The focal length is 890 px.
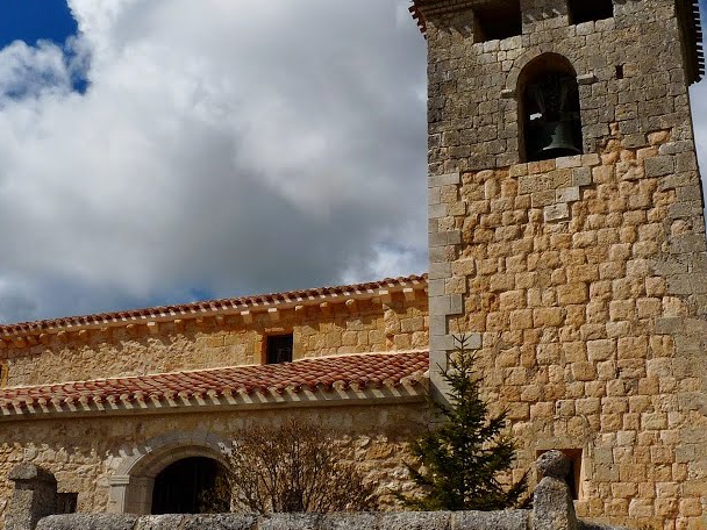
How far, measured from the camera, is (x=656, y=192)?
12219 millimetres

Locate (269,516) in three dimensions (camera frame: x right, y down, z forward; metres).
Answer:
(-0.72, 2.15, 7.56)

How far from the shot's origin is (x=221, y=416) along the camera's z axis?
43.0 feet

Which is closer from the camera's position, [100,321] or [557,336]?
[557,336]

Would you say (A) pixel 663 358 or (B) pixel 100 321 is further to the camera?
(B) pixel 100 321

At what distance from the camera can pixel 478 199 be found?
13088 millimetres

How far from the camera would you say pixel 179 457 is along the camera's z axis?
13291 millimetres

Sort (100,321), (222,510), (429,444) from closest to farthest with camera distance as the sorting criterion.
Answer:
(429,444) < (222,510) < (100,321)

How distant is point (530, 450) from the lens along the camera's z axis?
1159 centimetres

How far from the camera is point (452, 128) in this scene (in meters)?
13.6

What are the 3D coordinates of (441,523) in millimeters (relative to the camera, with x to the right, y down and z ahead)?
(706, 2079, 7112)

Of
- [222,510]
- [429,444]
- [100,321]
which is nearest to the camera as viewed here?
[429,444]

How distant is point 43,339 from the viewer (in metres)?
17.6

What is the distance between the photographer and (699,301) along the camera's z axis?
11.5 m

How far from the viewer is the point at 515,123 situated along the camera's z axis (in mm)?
13283

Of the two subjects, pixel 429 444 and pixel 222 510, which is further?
pixel 222 510

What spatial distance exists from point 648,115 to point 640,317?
2.99 m

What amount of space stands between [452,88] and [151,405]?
669 centimetres

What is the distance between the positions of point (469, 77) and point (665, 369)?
5387mm

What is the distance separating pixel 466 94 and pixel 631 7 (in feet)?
8.94

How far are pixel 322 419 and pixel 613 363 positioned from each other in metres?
4.00

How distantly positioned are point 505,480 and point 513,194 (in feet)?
13.5

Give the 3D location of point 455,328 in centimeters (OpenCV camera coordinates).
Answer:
(144, 90, 1256)
